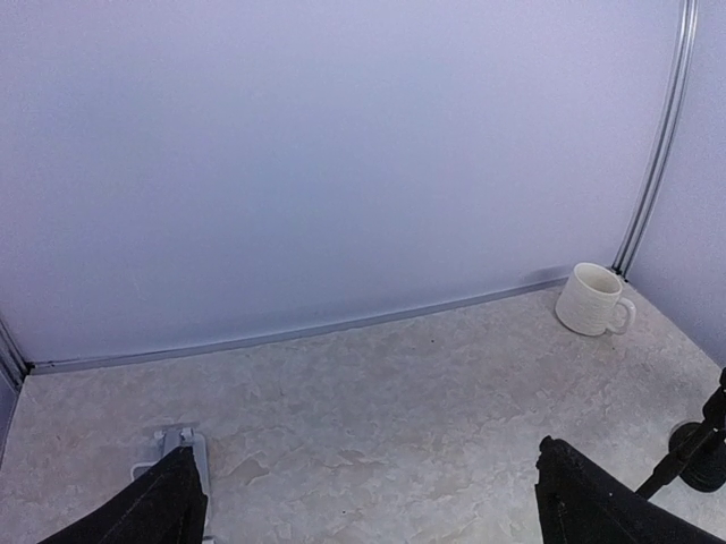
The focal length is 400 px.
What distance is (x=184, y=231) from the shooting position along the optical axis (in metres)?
0.46

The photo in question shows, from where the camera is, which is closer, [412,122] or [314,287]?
[412,122]

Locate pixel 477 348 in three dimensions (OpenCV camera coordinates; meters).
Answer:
(0.162, 0.109, 0.555)

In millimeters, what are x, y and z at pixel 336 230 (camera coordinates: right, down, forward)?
(-37, -56, 530)

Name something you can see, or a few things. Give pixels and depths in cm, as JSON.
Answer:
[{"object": "white ribbed mug", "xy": [592, 300], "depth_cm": 55.2}]

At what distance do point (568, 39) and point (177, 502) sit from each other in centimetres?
65.8

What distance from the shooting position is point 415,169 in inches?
20.37

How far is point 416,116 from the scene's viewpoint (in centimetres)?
47.5

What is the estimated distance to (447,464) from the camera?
15.71 inches

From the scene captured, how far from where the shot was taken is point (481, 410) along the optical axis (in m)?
0.46

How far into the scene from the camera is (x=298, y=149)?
1.485 ft

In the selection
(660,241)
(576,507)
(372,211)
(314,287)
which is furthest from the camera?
(660,241)

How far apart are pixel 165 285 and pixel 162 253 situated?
0.156 feet

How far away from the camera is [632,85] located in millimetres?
548

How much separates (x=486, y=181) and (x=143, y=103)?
46.8 cm

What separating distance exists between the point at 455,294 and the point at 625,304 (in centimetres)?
29.0

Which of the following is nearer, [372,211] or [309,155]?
[309,155]

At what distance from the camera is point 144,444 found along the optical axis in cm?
38.5
